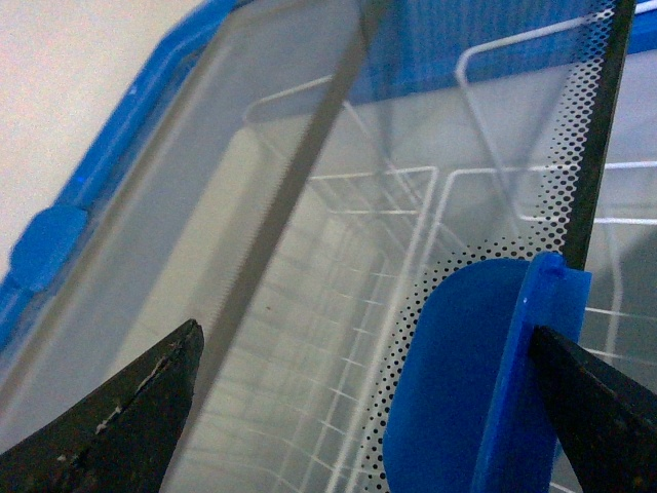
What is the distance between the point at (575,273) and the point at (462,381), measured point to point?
roughly 0.040 metres
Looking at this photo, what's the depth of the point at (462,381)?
roughly 0.105 metres
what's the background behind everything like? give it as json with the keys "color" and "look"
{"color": "pale grey", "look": "smooth panels with raised edges"}
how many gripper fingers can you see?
there are two gripper fingers in view.
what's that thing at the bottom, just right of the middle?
a blue piece with a rounded edge
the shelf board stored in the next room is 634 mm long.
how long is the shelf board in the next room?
634 mm
